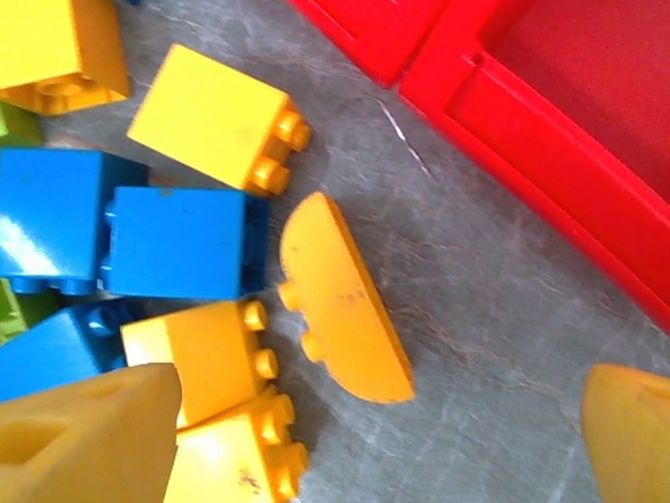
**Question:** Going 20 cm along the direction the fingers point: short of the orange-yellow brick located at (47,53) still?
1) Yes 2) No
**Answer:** 2

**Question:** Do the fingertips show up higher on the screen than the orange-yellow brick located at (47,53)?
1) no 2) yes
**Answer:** 1

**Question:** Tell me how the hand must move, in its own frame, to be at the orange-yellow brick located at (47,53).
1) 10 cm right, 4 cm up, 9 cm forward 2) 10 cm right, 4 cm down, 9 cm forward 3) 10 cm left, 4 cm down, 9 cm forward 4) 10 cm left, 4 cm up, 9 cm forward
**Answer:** 4

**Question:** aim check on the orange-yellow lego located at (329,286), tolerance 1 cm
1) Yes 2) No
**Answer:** 2

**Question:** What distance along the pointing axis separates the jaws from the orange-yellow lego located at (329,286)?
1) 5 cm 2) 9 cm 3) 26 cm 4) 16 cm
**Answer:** 1

